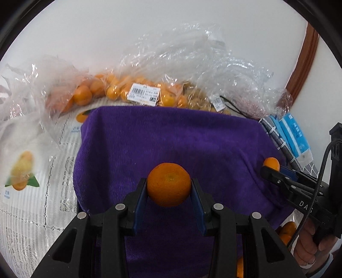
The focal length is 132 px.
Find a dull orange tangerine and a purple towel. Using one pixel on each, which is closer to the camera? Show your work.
Dull orange tangerine: at (169, 184), depth ~ 10.0 cm
Purple towel: at (171, 139), depth ~ 19.5 cm
Compare the depths: 10.0 < 19.5
Closer: dull orange tangerine
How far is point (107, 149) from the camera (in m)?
0.15
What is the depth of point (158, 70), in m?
0.25
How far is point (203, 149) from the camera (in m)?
0.20
